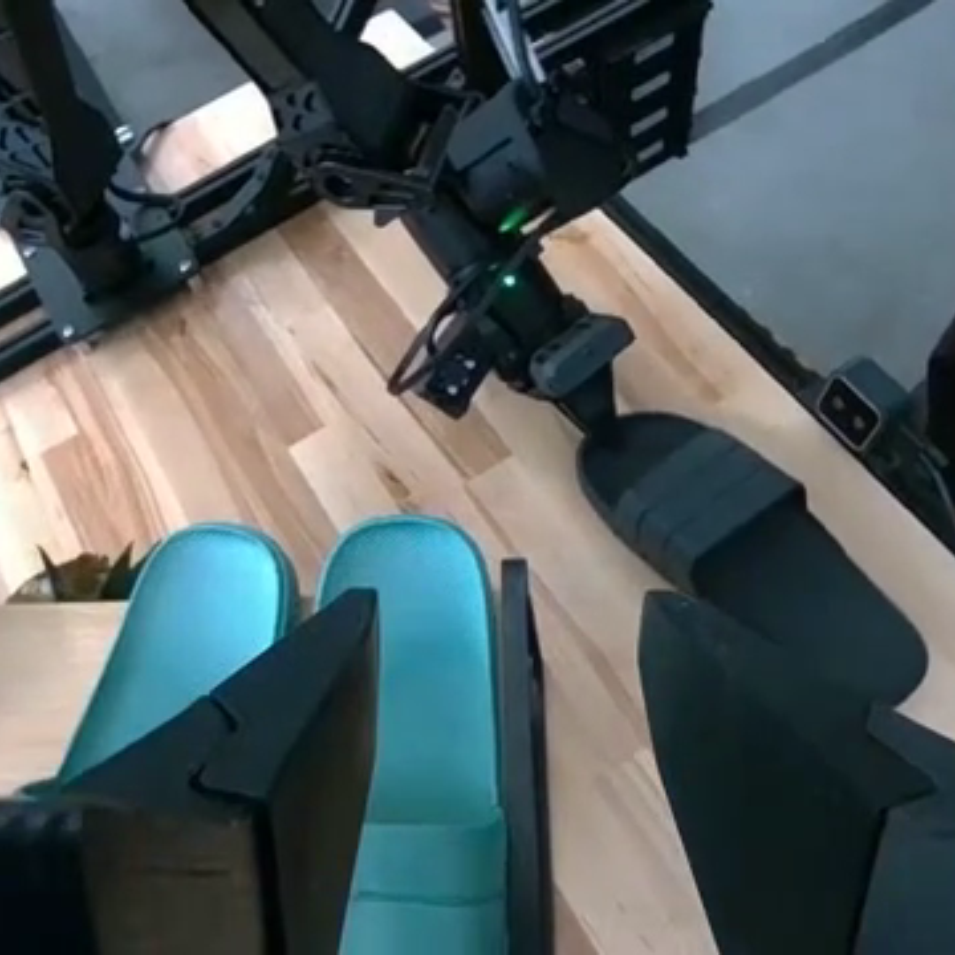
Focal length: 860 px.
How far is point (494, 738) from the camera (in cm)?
34.5
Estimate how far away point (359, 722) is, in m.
0.086
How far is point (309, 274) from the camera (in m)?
0.711
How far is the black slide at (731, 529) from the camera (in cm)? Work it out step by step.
Real size ≈ 22.8 cm
Edges: (599, 438), (924, 663)
Size in the image = √((924 - 599)² + (663 - 438)²) = 395 px
Depth = focal length × real size / size in the image = 860 × 22.8 / 395 = 49.6 cm
